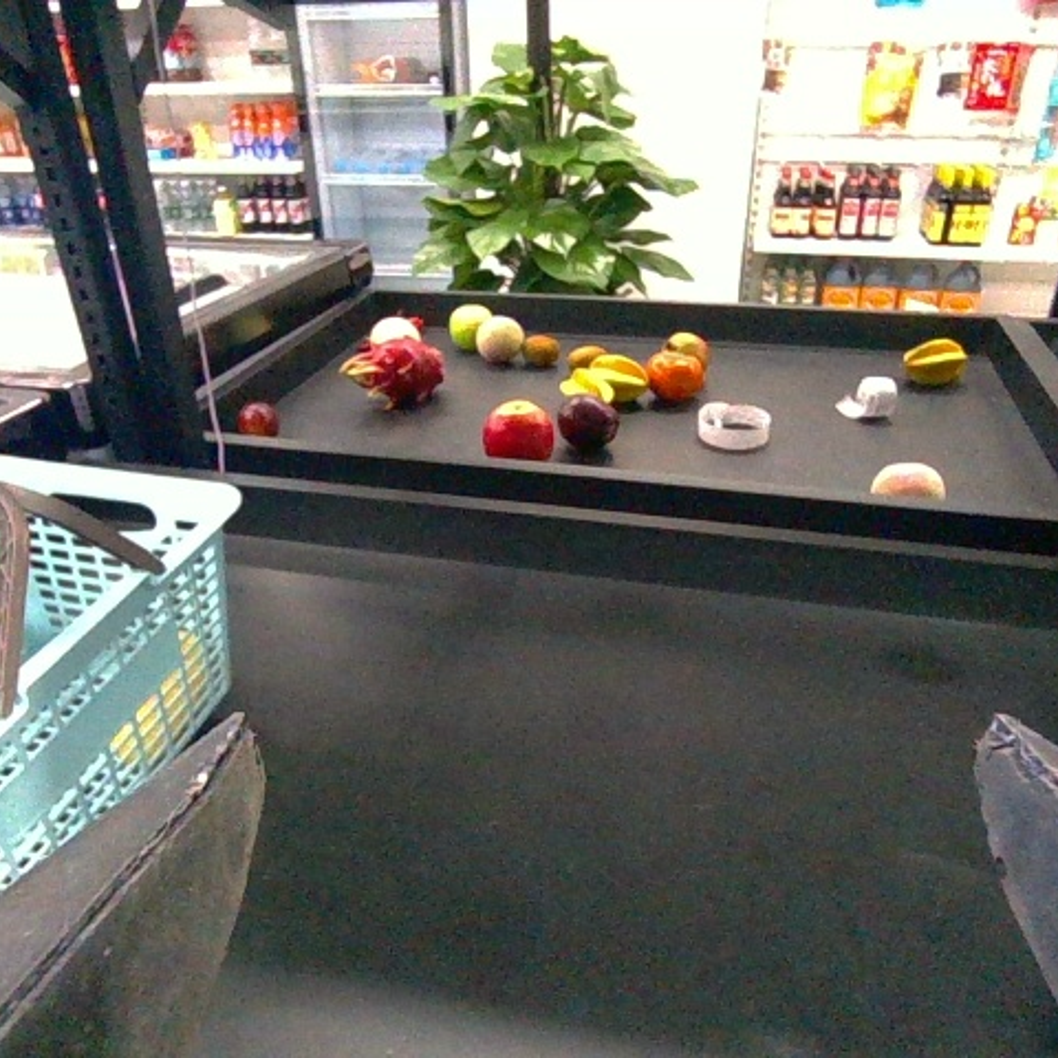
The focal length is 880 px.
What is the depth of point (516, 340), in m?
1.48
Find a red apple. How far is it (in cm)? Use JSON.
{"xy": [519, 430], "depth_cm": 114.4}
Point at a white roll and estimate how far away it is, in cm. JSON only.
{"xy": [735, 428], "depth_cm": 122.8}
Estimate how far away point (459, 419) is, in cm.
128.8
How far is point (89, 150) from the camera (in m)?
0.94
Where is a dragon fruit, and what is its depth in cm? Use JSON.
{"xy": [402, 373], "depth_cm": 131.2}
